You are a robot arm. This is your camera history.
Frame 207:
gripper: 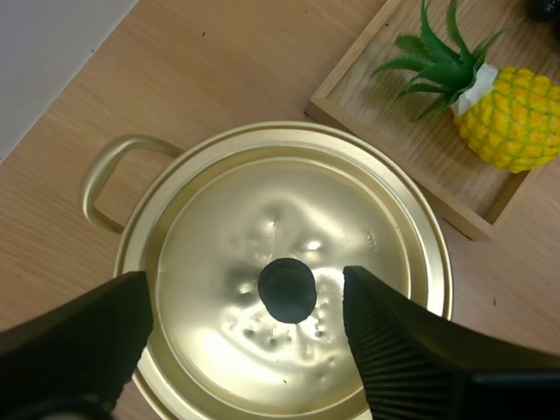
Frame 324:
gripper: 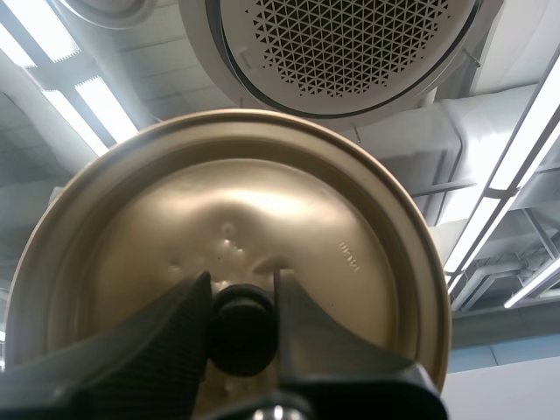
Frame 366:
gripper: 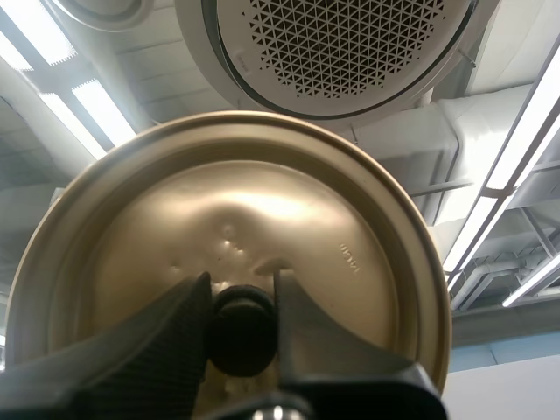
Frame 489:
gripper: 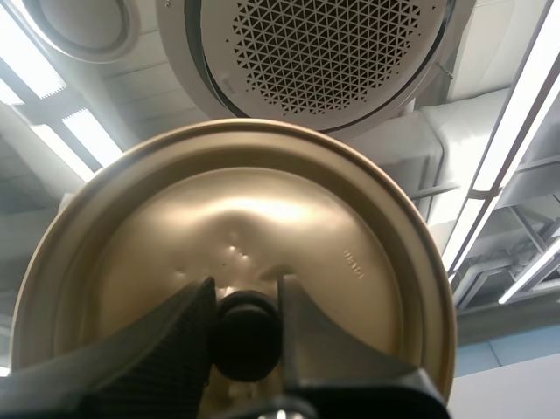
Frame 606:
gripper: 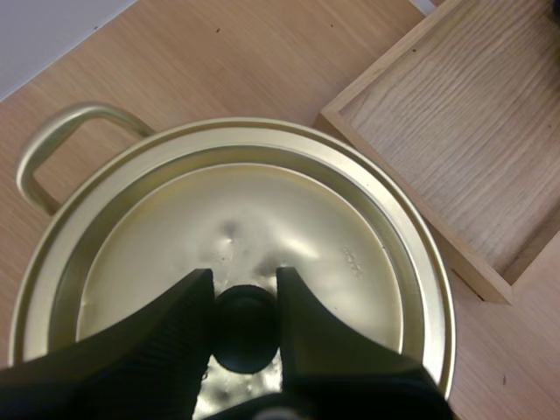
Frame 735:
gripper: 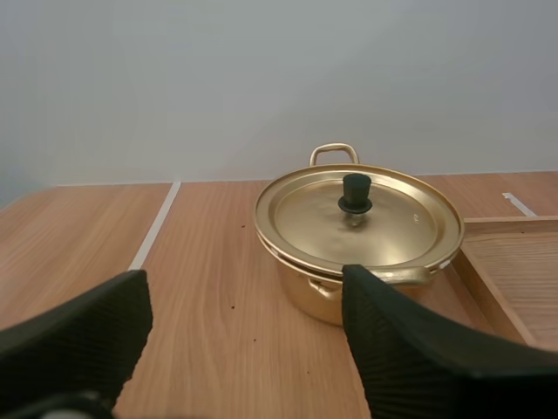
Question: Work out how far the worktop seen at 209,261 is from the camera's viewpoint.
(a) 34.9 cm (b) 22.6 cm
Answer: a

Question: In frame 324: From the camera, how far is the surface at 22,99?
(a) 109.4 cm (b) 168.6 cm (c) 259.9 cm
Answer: b

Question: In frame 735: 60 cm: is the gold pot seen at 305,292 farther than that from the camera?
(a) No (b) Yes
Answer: a

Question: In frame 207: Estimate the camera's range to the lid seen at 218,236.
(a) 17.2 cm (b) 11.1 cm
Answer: a

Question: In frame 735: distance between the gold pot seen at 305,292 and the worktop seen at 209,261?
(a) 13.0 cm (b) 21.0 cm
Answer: a

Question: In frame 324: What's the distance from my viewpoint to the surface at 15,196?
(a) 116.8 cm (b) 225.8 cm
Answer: b

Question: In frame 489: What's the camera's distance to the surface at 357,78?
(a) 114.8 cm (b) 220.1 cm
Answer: a

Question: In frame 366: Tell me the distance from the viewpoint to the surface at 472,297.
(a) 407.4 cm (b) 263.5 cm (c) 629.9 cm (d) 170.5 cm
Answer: a

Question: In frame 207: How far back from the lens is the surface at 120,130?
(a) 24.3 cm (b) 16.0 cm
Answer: a

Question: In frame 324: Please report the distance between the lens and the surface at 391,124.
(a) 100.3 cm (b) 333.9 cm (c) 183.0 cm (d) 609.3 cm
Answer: c

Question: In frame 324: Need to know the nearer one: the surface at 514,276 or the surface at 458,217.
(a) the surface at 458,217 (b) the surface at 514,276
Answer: a

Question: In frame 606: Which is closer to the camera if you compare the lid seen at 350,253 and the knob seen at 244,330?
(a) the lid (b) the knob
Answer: b

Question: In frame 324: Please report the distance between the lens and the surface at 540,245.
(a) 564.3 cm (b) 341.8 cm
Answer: b

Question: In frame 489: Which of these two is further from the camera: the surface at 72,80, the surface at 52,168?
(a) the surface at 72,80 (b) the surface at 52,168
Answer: b

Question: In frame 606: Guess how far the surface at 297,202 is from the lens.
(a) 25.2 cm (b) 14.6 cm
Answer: b

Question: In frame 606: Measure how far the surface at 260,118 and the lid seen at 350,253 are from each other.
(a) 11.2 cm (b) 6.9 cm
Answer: b

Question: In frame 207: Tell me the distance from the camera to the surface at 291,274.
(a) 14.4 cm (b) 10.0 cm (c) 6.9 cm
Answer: a

